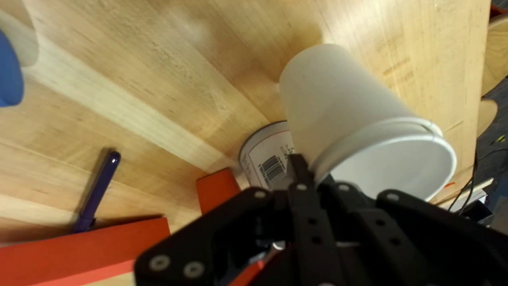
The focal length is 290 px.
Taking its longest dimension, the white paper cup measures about 12.8 cm.
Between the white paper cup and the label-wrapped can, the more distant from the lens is the label-wrapped can.
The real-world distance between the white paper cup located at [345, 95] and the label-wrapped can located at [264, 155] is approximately 10.1 cm.
